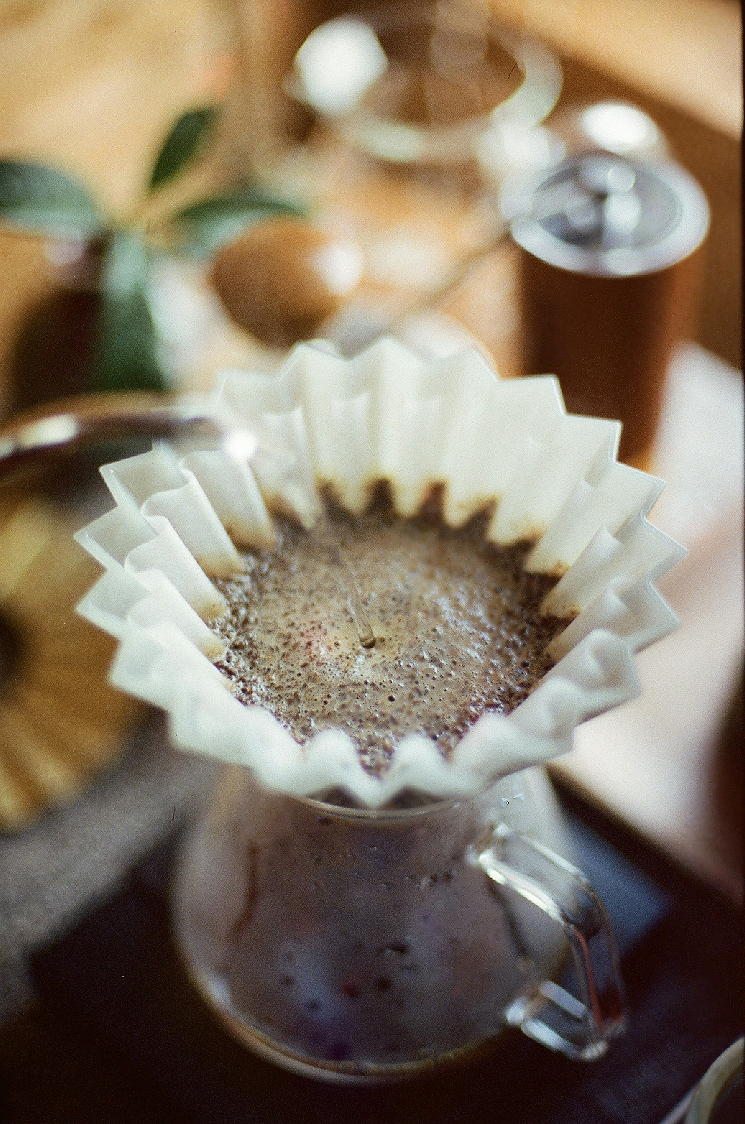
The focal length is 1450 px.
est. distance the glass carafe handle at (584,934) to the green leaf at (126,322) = 26.8 centimetres
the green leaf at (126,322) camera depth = 48.6 centimetres
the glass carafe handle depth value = 31.6 centimetres
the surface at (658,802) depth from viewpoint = 40.7 centimetres
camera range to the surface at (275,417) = 34.0 centimetres
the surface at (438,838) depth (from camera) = 31.6 centimetres
